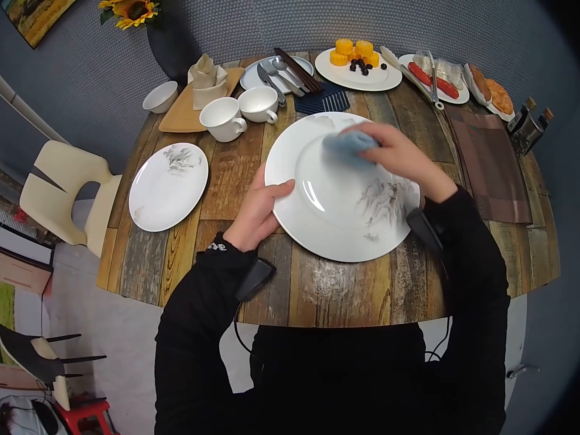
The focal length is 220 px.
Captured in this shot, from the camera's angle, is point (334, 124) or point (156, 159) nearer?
point (334, 124)

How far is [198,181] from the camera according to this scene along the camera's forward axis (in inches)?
15.54

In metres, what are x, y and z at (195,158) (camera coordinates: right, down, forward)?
(-0.187, -0.118, 0.407)

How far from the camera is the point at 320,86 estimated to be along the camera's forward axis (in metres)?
0.424

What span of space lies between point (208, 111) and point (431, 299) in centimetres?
51.2

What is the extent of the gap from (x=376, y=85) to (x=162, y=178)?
1.735 ft

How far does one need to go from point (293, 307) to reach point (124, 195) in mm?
442

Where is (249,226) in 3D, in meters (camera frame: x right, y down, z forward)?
(-0.054, 0.013, 0.297)

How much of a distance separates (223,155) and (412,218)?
35.1 cm

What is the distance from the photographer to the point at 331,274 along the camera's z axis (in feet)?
1.039

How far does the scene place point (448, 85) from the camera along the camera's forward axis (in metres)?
0.393

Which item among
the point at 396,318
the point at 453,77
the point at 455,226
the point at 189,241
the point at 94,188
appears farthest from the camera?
the point at 94,188

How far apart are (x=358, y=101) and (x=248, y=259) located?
1.318ft

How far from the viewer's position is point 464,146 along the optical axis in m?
0.359

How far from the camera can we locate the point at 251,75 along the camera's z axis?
19.45 inches

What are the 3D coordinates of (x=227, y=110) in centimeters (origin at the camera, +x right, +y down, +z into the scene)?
(-11.3, -19.9, 37.2)

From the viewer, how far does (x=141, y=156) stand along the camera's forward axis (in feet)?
1.490

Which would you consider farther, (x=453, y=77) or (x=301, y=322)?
(x=453, y=77)

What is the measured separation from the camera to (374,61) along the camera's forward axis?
17.74 inches

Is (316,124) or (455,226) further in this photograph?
(316,124)

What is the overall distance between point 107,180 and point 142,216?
0.842 m

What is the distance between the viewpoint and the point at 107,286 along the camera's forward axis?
34.0 centimetres

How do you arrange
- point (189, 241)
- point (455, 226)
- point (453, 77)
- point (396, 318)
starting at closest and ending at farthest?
point (455, 226), point (396, 318), point (189, 241), point (453, 77)
